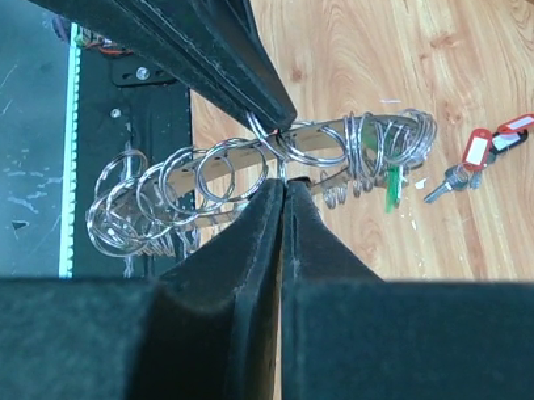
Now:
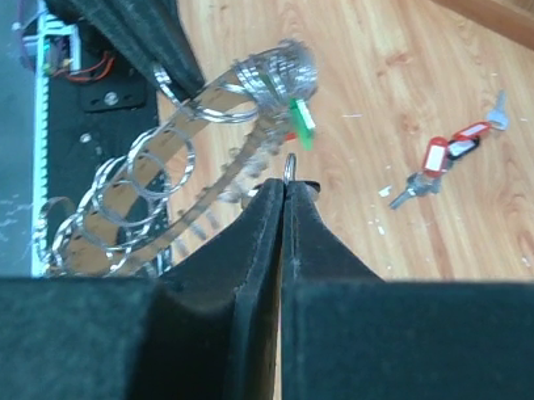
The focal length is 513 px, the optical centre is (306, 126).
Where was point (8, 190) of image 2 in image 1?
[40, 162]
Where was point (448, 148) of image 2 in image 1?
[491, 141]
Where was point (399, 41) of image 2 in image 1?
[446, 21]
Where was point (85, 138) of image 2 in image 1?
[116, 113]
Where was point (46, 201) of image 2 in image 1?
[75, 176]
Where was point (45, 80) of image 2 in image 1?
[78, 51]
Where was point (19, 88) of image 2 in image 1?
[52, 58]
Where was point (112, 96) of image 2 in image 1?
[143, 71]
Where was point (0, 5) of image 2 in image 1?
out of view
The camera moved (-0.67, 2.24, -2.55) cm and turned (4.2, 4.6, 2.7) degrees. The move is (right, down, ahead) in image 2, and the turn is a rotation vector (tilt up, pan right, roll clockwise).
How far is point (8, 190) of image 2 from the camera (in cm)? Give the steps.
Match in image 1: (40, 162)
Lens distortion: small
With the camera's turn undone = (40, 162) rotated by (-4.2, -4.6, -2.7) degrees = (-14, 217)
Shift in y = 217 - 190 = 27 px
Pixels from centre = 217 - 126 = 91 px
Depth = (focal length * move down - pixels from centre * move ahead) / shift = (513 * 2.24 - 91 * (-2.55)) / 27 = (1149.12 - (-232.05)) / 27 = 1381.17 / 27 = 51.2 cm
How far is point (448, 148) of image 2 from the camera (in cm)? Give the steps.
Match in image 1: (491, 141)
Lens distortion: small
With the camera's turn undone = (491, 141) rotated by (-4.2, -4.6, -2.7) degrees = (448, 170)
Shift in y = 170 - 148 = 22 px
Pixels from centre = 170 - 126 = 44 px
Depth = (focal length * move down - pixels from centre * move ahead) / shift = (513 * 2.24 - 44 * (-2.55)) / 22 = (1149.12 - (-112.2)) / 22 = 1261.32 / 22 = 57.3 cm
